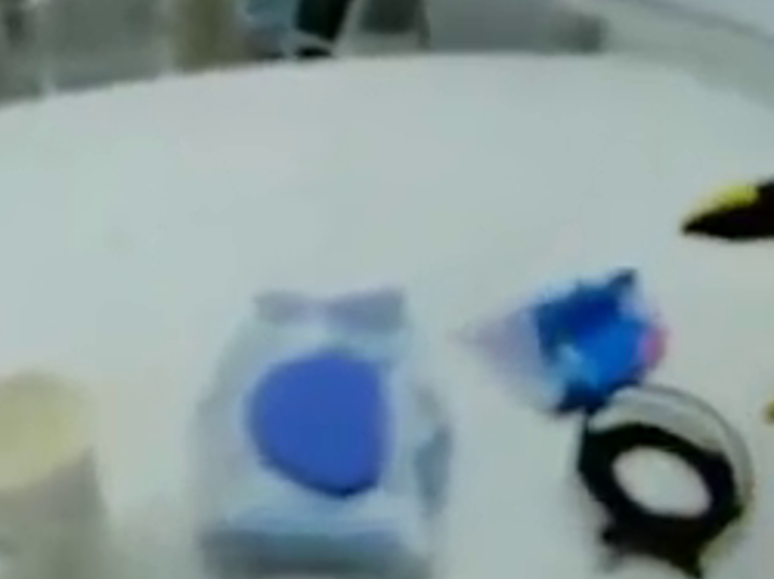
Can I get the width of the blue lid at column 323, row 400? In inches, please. 3.0
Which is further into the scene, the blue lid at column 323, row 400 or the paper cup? blue lid
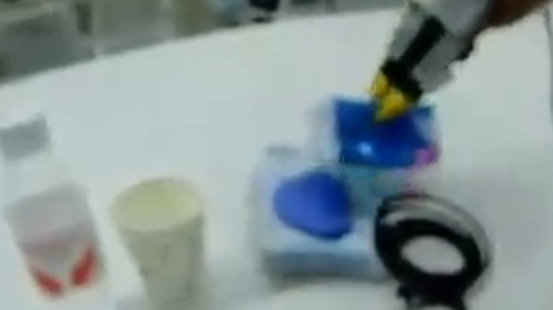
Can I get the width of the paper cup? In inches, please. 2.2
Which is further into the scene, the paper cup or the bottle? paper cup
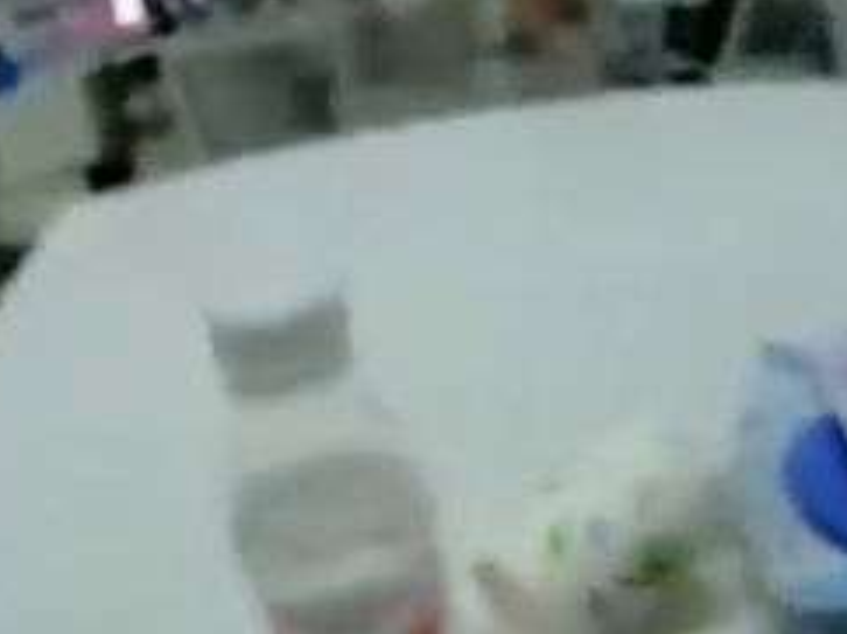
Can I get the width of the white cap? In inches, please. 0.7
